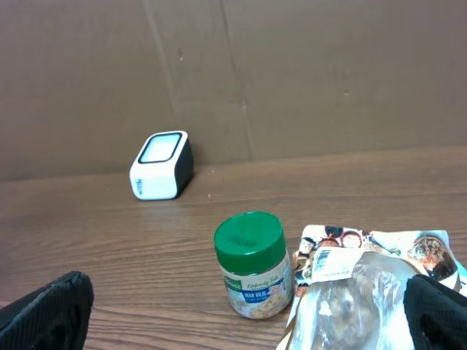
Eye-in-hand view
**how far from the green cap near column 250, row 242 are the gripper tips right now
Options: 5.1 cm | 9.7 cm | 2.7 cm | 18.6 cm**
18.6 cm

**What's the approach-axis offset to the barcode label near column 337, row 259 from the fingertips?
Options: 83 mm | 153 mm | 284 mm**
153 mm

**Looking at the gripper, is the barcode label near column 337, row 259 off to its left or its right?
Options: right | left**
right

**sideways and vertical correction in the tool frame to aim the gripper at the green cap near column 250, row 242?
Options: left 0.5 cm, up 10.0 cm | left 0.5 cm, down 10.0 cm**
left 0.5 cm, down 10.0 cm

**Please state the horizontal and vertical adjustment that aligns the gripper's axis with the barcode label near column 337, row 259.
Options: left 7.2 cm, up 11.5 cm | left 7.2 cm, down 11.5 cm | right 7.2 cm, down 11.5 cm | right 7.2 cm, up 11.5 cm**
right 7.2 cm, down 11.5 cm

